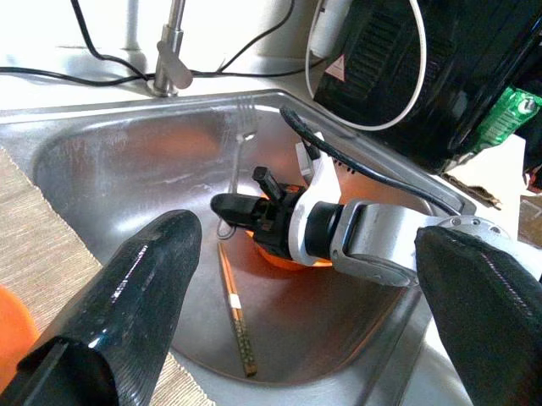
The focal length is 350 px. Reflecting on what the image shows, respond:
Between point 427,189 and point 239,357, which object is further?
point 427,189

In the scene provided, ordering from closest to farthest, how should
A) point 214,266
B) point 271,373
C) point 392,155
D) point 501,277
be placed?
point 501,277 → point 271,373 → point 214,266 → point 392,155

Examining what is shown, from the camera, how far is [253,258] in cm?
55.6

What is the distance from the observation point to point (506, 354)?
0.212 feet

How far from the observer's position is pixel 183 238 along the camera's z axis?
89 mm

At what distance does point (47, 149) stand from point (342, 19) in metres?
0.545

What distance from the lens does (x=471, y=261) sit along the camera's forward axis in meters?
0.076

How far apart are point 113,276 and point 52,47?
1.524 feet

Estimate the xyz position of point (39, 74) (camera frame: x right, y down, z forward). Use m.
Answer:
(-0.274, -0.155, 0.393)

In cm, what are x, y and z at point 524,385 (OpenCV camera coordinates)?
(4.5, 3.2, 6.1)

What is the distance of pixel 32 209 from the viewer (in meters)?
0.251

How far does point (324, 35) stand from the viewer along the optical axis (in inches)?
25.77

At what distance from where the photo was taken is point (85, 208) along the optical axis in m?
0.410

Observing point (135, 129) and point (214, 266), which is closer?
point (135, 129)

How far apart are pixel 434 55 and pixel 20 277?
0.596 metres

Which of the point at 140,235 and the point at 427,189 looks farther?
the point at 427,189

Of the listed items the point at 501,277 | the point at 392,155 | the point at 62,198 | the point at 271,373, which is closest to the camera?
the point at 501,277

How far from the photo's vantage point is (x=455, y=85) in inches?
21.36

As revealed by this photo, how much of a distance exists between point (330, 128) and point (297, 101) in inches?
3.73

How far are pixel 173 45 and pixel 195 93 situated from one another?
0.093 metres

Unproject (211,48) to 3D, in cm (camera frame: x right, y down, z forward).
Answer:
(-11.3, -28.4, 60.2)

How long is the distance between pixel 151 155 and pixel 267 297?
0.264 m

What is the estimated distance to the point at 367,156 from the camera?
0.598 metres
